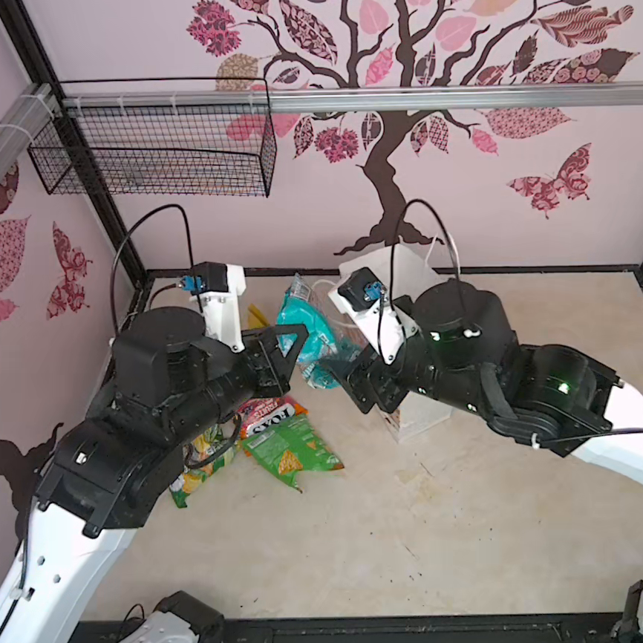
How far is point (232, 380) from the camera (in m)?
0.51
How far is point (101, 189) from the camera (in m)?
1.07
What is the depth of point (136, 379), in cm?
41.7
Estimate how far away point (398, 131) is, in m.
1.03
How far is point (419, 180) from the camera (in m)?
1.11
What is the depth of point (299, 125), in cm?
100.8
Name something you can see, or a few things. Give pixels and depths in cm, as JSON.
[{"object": "black wire basket", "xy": [202, 139], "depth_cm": 109.2}]
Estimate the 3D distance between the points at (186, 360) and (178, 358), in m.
0.009
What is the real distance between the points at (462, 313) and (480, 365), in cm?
5.2
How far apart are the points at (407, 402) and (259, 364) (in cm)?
26.1
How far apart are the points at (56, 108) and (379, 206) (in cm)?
61.8
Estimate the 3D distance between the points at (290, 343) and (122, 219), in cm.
74.8
